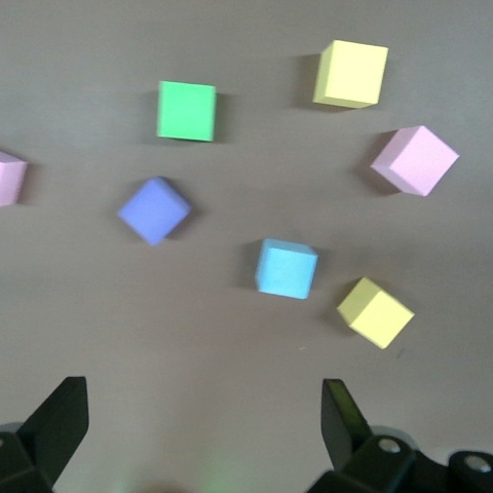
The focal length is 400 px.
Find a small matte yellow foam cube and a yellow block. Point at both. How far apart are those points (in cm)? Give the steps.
Small matte yellow foam cube: at (368, 308), depth: about 51.8 cm
Yellow block: at (350, 74), depth: about 45.0 cm
Difference across the image: about 27.9 cm
Depth difference = 51.8 - 45.0 = 6.8 cm
Total distance = sqrt(difference across the image^2 + depth difference^2) = sqrt(27.9^2 + 6.8^2) = 28.7 cm
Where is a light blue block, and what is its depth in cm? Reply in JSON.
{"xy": [286, 264], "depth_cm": 50.8}
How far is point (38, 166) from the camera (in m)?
0.532
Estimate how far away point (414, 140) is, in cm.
46.8
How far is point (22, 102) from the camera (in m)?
0.511
